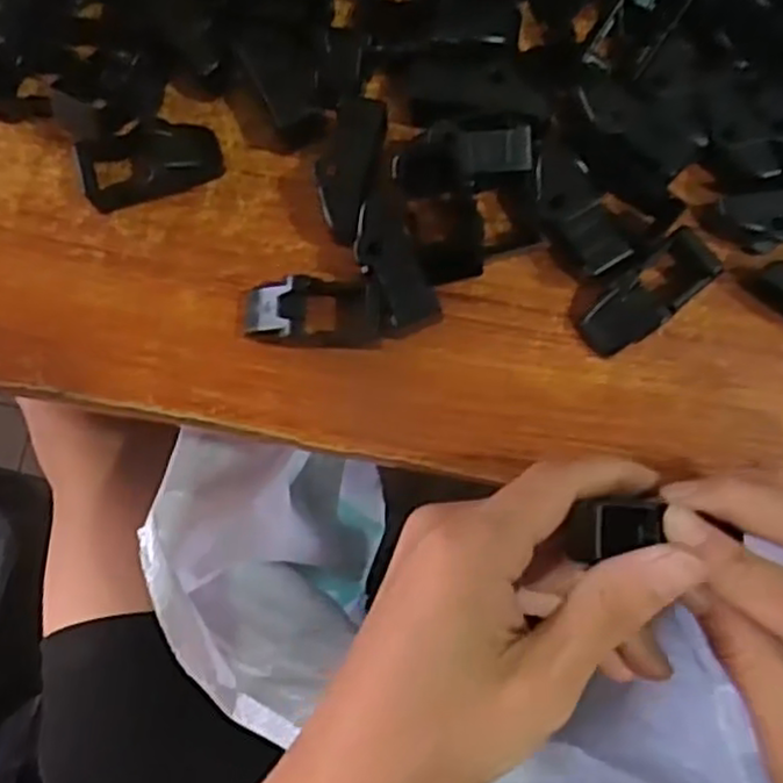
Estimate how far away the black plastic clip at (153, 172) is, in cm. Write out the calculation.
Opposite edges: (81, 179), (218, 140)
Actual span ≈ 5.3 cm
Span in the image = √((218 - 81)² + (179 - 140)²) = 142 px
Focal length ≈ 800 px
Depth = focal length · actual span / span in the image = 800 · 5.3 / 142 = 29.9 cm
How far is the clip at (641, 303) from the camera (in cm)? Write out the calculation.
Opposite edges: (586, 344), (707, 246)
Actual span ≈ 5.5 cm
Span in the image = √((707 - 586)² + (344 - 246)²) = 156 px
Depth = focal length · actual span / span in the image = 800 · 5.5 / 156 = 28.2 cm
